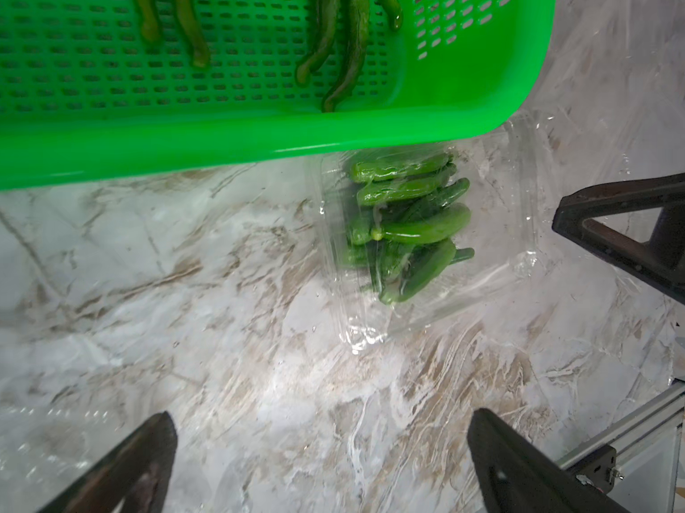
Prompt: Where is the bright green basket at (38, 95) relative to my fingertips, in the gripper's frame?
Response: Left: 6.3 inches, up: 3.4 inches, forward: 4.9 inches

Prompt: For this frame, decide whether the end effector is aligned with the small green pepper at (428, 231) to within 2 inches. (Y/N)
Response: N

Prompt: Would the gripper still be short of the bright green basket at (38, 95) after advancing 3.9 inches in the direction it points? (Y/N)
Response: Y

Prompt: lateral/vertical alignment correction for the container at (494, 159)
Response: Right: 6.6 inches, up: 1.3 inches

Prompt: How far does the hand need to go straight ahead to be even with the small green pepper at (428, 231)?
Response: ~5.8 inches

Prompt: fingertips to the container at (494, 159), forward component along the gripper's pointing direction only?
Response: ~9.6 inches

